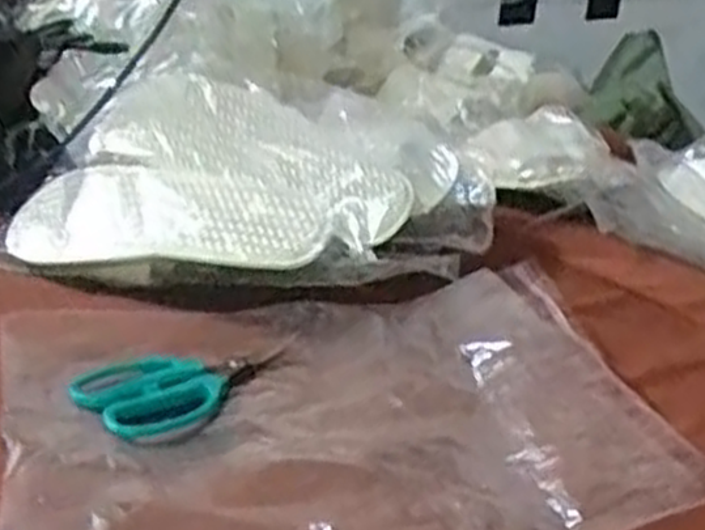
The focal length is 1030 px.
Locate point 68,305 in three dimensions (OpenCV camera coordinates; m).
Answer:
(-0.199, 0.028, 0.715)

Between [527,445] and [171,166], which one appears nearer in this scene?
[527,445]

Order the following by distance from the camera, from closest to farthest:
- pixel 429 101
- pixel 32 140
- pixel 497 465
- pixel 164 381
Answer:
pixel 497 465
pixel 164 381
pixel 32 140
pixel 429 101

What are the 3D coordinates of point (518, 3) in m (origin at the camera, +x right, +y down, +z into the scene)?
(0.347, -0.546, 2.204)

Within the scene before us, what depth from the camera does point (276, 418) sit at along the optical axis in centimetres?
59.6

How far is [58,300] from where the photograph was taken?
0.727 metres

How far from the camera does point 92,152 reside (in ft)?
2.814

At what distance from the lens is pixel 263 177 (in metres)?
0.777

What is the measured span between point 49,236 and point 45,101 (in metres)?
0.265

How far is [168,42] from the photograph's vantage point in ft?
2.929

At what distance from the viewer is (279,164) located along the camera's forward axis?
0.789 m

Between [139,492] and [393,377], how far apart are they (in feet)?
0.642

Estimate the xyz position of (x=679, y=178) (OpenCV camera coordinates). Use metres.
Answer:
(0.310, -0.081, 0.995)

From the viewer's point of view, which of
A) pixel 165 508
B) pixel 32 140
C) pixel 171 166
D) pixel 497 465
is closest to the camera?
pixel 165 508

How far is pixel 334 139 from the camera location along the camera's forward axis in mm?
843

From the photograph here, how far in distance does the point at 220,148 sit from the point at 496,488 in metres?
0.378

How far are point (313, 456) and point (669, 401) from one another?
272 mm

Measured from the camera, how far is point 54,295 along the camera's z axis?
28.97 inches

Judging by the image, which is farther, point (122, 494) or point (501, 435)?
point (501, 435)

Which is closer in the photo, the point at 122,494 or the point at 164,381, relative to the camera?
the point at 122,494

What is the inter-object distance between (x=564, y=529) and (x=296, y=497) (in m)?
0.136

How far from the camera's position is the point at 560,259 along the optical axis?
2.866ft

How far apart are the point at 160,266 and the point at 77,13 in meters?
0.367
